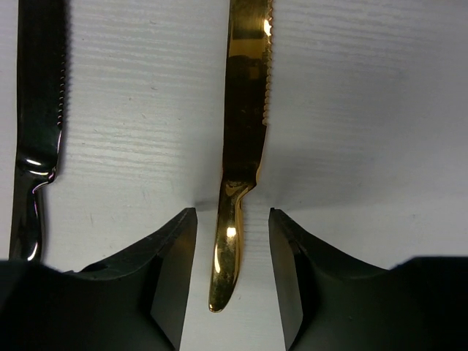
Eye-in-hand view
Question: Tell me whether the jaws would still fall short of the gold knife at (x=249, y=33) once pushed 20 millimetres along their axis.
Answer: Yes

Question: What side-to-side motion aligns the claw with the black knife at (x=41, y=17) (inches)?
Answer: left 2.8

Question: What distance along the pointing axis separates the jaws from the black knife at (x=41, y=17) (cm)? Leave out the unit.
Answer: 3.3

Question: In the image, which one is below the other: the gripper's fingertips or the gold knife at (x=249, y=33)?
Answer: The gripper's fingertips

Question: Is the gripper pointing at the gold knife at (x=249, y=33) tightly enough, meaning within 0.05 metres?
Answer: No

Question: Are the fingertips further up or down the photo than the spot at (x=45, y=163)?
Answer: Down

